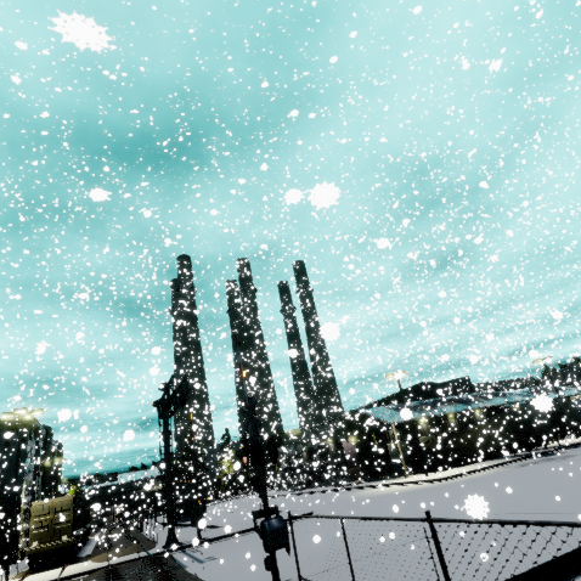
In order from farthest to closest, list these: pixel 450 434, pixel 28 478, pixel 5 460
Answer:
pixel 28 478
pixel 5 460
pixel 450 434

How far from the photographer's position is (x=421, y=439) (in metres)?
49.2

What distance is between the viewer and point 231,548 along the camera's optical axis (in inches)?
797

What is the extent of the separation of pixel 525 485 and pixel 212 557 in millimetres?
16936

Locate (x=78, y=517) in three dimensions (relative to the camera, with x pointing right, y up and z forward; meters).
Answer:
(-17.21, -18.60, 31.47)

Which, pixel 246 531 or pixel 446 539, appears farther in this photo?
pixel 246 531

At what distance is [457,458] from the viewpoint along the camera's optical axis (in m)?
43.4

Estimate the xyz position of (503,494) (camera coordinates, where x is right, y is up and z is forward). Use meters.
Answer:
(10.91, -10.52, 19.81)

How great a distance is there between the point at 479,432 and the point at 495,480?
54.9ft

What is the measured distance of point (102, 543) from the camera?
3540cm

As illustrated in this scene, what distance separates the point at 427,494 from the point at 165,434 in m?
18.1

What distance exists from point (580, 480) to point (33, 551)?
32.4 m

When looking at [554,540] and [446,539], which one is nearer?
[554,540]

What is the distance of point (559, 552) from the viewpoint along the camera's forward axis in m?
8.77

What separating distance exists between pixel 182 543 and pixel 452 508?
16241 mm

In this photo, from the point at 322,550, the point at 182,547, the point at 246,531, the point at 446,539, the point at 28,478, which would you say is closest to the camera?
the point at 446,539

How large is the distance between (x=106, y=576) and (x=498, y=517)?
59.5ft

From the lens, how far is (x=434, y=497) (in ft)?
77.4

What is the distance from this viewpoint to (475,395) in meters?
54.0

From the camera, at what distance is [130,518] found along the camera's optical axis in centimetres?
7213

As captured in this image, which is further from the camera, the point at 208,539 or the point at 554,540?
the point at 208,539

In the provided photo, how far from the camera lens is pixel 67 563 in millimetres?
25600

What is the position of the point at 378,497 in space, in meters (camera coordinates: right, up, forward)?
(6.78, -16.09, 29.76)
